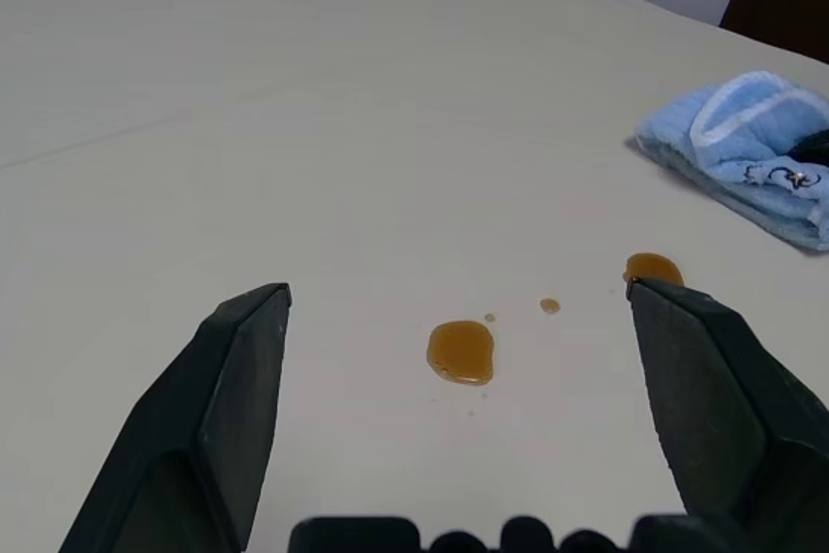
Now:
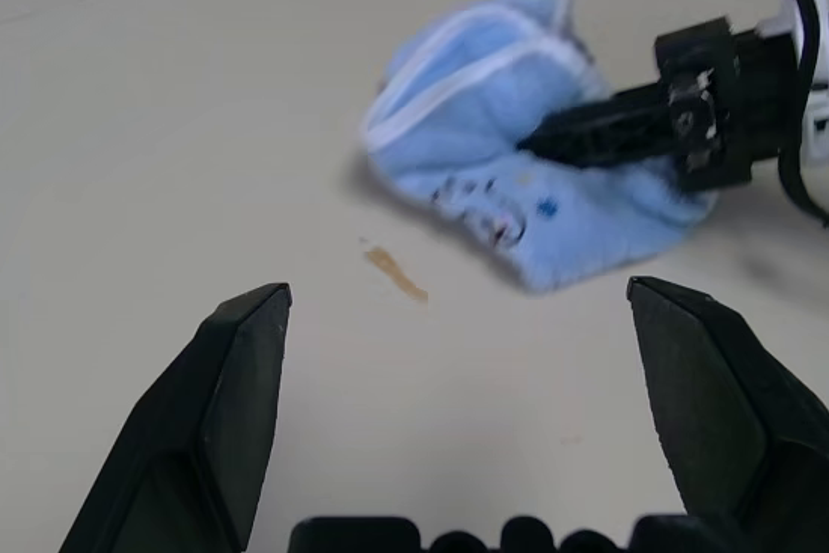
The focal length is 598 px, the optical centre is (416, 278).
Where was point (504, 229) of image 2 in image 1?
moved
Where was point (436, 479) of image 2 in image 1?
out of view
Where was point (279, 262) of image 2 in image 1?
[332, 359]
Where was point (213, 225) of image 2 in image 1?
hidden
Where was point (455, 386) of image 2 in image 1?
[503, 486]
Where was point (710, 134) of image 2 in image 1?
moved
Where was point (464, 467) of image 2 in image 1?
out of view
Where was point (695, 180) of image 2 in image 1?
moved
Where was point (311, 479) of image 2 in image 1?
out of view
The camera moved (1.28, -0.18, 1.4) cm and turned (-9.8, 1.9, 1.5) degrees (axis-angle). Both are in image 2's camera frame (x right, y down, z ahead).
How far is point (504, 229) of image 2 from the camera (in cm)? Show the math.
Same point in image 1: it moved, so can't triangulate
Depth ~ 26.9 cm
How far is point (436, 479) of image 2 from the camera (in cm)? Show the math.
Same point in image 1: out of view, so can't triangulate
Depth ~ 20.9 cm
